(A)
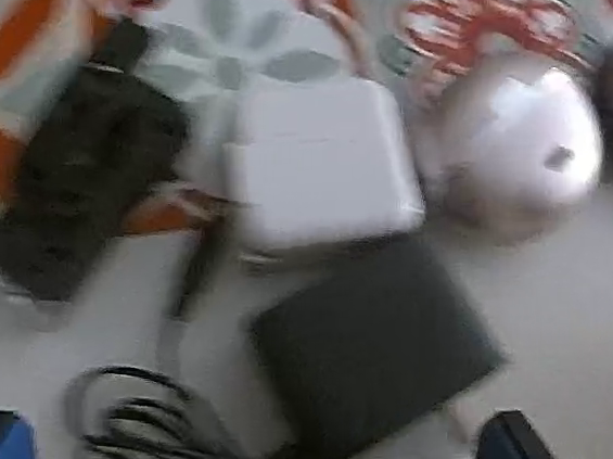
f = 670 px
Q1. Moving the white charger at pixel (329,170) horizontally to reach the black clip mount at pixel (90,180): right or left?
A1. Left

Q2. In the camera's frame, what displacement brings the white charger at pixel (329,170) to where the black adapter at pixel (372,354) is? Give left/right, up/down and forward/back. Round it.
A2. Right: 1 cm, then down: 4 cm, then back: 1 cm

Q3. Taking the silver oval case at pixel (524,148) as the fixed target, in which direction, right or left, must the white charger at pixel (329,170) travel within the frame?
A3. Right

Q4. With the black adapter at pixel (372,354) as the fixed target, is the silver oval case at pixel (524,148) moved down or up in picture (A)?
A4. Down

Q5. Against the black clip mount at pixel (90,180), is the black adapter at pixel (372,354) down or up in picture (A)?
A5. Down

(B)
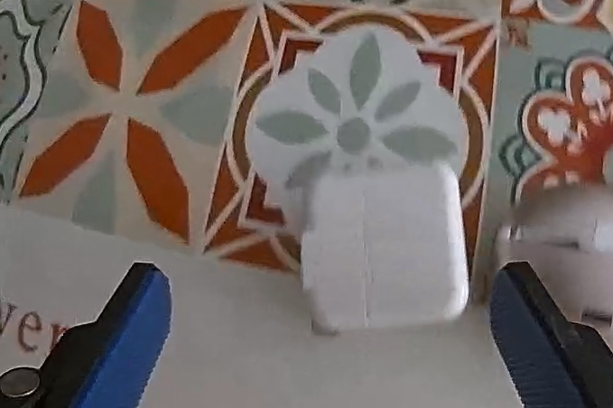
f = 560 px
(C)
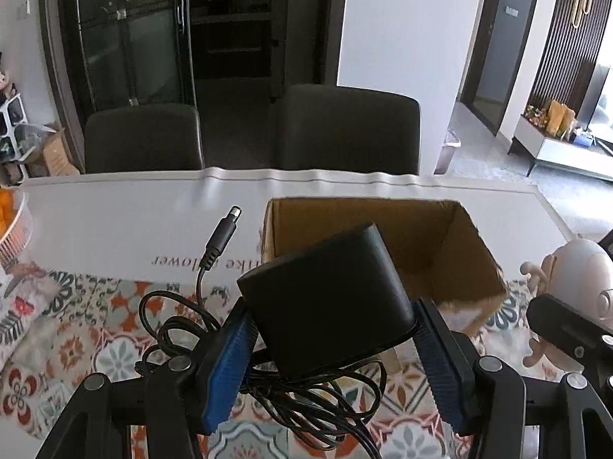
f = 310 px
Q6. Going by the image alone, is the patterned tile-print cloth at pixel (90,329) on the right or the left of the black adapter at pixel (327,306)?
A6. Left

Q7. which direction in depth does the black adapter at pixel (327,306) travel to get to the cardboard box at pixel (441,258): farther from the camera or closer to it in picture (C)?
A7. Farther

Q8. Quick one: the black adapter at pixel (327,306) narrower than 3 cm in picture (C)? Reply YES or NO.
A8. NO

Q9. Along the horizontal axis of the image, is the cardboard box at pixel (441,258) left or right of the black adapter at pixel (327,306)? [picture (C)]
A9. Right

